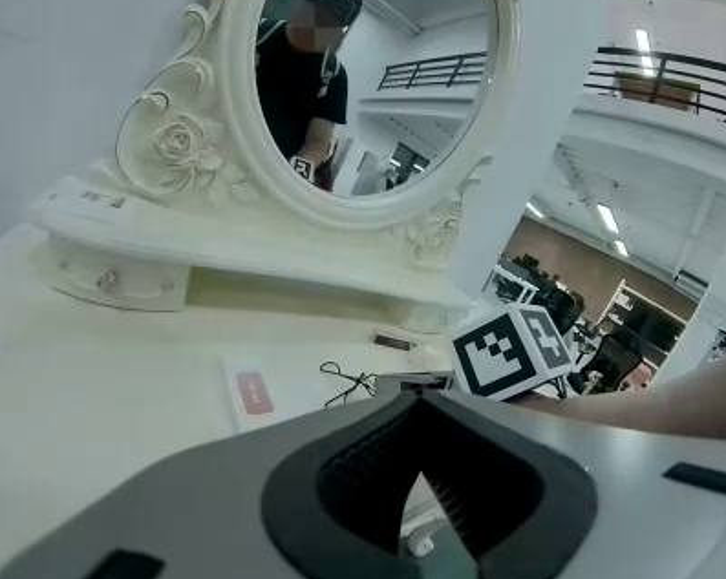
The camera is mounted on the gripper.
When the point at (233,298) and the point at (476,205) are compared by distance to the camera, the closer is the point at (233,298).
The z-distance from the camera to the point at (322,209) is 456 millimetres.
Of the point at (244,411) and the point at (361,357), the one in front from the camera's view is the point at (244,411).
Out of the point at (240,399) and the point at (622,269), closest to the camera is the point at (240,399).
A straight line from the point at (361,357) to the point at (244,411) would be 208 millimetres long.
